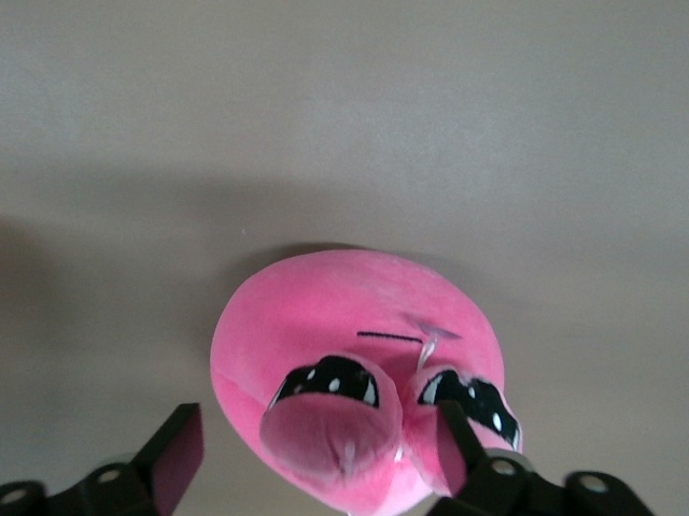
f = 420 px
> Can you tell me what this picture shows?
A pink plush toy with bulging black-and-white eyes rests against a plain grey surface, with the two dark jaws of a gripper at the bottom of the view.
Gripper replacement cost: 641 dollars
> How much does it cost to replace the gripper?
Replacing the gripper costs 641 dollars.
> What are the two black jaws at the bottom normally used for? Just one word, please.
Gripping
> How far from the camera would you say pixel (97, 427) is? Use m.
0.342m
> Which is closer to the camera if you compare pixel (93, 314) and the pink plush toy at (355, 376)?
the pink plush toy at (355, 376)
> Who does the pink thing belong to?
I can't tell who owns it from the photo.
